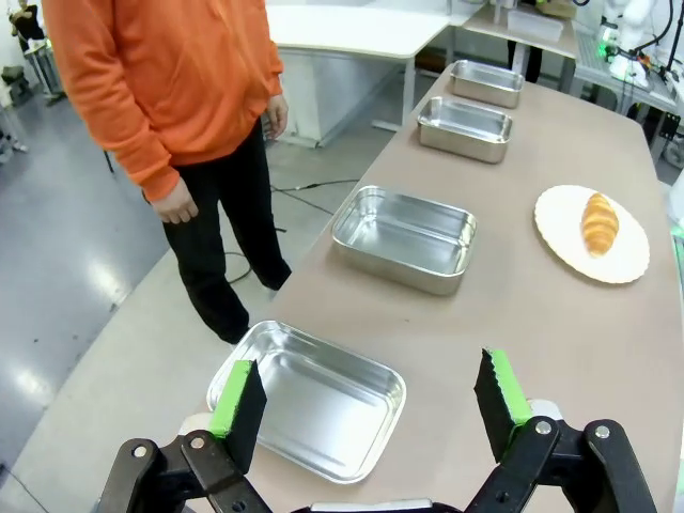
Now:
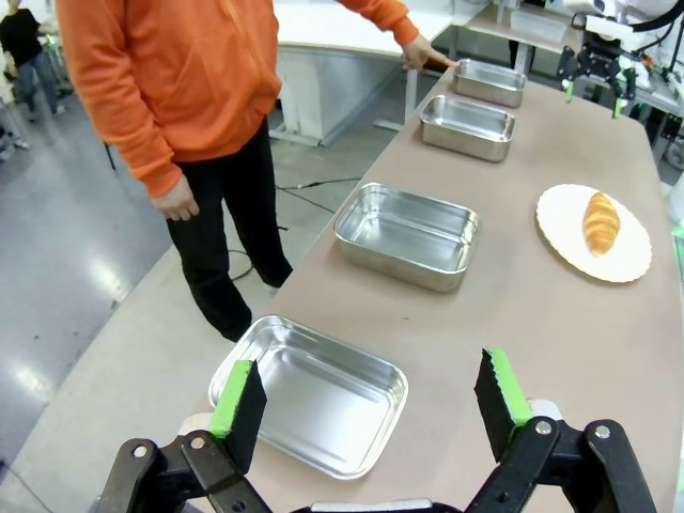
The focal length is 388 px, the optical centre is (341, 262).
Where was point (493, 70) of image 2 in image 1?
[490, 70]
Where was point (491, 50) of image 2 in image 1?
[488, 51]
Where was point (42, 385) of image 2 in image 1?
[41, 388]
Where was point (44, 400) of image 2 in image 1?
[43, 403]
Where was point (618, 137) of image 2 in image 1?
[615, 136]
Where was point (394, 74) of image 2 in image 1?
[392, 75]
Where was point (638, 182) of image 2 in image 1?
[636, 182]
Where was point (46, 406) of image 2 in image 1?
[45, 409]
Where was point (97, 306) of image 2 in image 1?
[96, 309]
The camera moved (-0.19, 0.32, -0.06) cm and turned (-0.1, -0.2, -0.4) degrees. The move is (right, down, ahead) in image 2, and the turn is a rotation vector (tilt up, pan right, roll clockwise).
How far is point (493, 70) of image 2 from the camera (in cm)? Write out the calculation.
In image 1: (490, 70)
Lens distortion: too large to triangulate
Depth: about 87.6 cm
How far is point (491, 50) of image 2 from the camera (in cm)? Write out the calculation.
In image 1: (488, 51)
Lens distortion: too large to triangulate
Depth: about 279.8 cm
